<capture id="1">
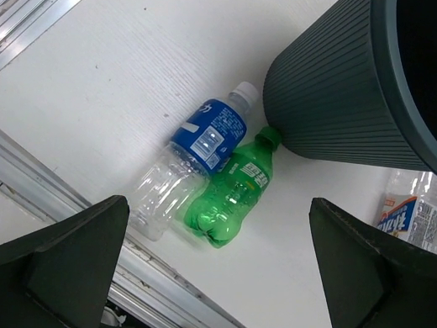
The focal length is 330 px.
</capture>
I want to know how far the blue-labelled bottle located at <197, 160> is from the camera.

35.0 centimetres

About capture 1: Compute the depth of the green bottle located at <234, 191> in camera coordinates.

36.5 centimetres

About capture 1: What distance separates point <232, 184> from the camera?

36.6 centimetres

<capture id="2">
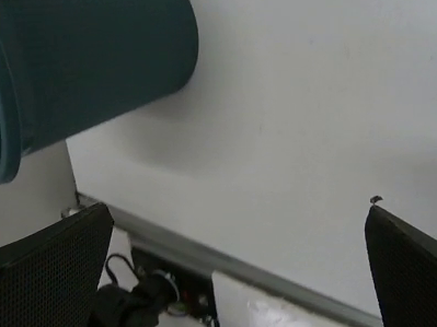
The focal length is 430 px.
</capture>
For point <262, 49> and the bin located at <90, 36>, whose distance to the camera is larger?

Point <262, 49>

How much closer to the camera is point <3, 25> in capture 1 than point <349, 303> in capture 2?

14.6 centimetres

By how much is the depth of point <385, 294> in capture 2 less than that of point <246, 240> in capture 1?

30.7 centimetres

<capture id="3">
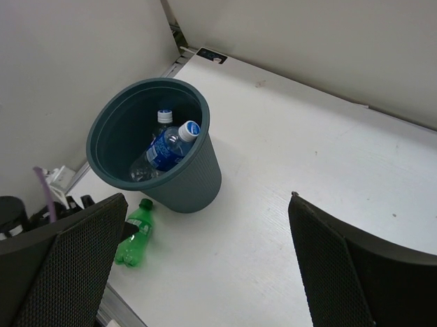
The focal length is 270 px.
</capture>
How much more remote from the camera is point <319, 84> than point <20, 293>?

66.2 centimetres

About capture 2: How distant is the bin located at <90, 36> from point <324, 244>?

33.2 centimetres

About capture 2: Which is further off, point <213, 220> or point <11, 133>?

Point <213, 220>

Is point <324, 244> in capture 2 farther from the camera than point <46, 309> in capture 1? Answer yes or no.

Yes

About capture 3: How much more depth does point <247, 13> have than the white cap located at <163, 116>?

11.1 centimetres

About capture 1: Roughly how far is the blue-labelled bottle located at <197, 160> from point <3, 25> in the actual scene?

25.0 centimetres

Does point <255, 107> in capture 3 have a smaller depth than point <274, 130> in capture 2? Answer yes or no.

No

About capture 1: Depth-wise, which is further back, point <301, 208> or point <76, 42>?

Point <301, 208>

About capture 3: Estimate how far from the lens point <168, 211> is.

67.0 centimetres

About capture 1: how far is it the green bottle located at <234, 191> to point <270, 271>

14.5 centimetres

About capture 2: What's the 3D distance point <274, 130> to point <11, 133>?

26.4 centimetres

